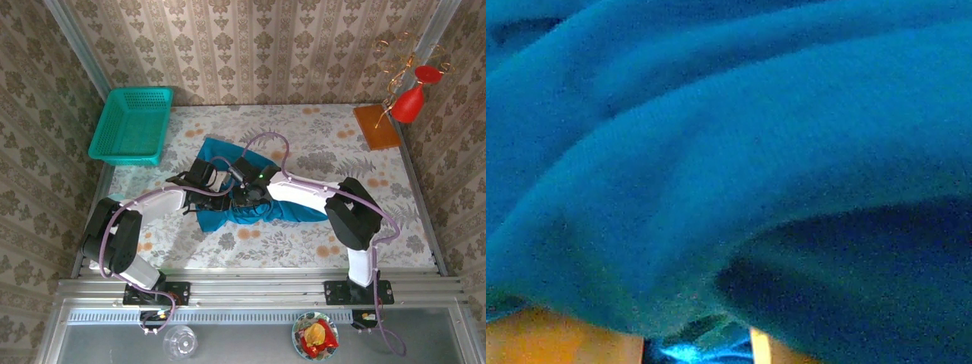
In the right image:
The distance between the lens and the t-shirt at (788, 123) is 5.8cm.
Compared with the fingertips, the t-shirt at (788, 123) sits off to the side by 1.0cm to the right.
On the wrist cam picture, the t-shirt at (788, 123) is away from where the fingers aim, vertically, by 4.6cm up.
